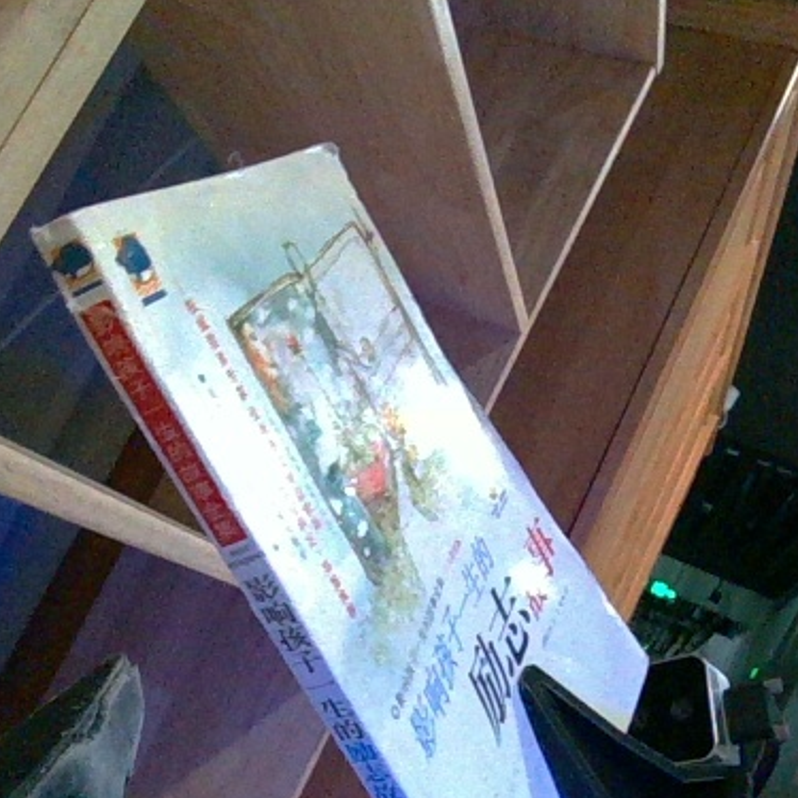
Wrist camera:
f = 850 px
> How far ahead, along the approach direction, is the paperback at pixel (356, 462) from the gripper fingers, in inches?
5.1 in
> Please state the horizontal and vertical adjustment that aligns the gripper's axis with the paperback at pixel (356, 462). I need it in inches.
left 0.8 in / down 1.4 in
